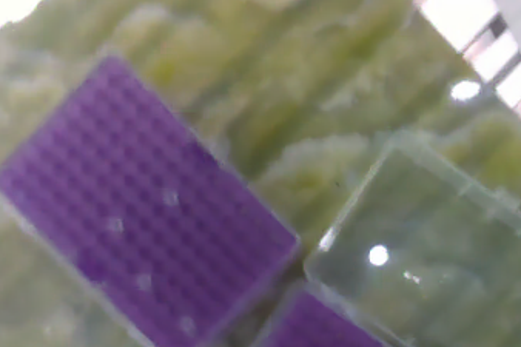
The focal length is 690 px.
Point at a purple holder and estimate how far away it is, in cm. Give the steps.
Position in the image: (154, 221)
Edges: (51, 117), (241, 310)
Size in the image = √((241 - 51)² + (310 - 117)²) = 271 px
Physical size ≈ 12.3 cm
Distance = focal length × physical size / size in the image = 690 × 12.3 / 271 = 31.3 cm
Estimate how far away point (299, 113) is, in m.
0.363
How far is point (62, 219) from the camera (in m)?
0.317
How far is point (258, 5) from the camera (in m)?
0.363
